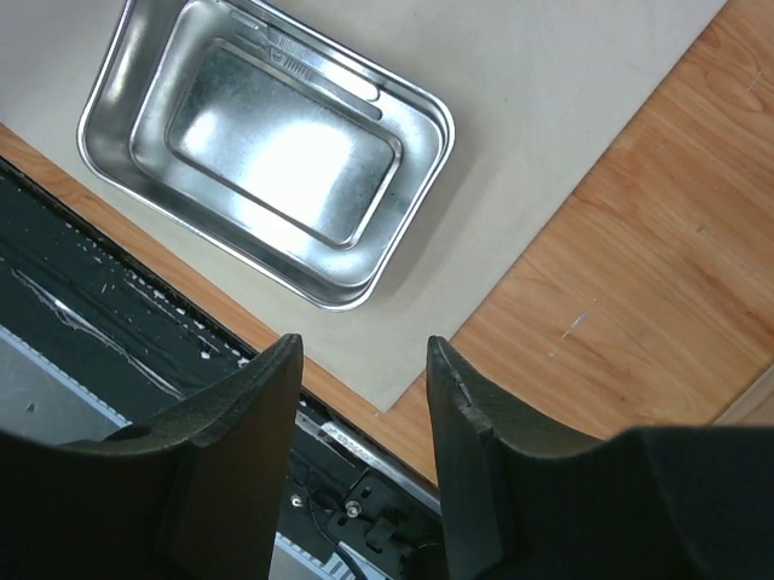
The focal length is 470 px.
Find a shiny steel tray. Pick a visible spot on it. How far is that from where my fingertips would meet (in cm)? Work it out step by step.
Where the fingertips would meet: pixel (363, 349), depth ≈ 14.9 cm
Shiny steel tray: pixel (299, 156), depth ≈ 35.5 cm
Ahead = object depth - fingertip depth = 35.5 - 14.9 = 20.6 cm
Right of the fingertips ≈ -5.7 cm
Down from the fingertips ≈ -11.8 cm
Total distance = sqrt(ahead^2 + right^2 + down^2) = sqrt(20.6^2 + (-5.7)^2 + (-11.8)^2) = 24.4 cm
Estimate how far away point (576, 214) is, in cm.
33.7
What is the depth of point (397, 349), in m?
0.37
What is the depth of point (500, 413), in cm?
8.5
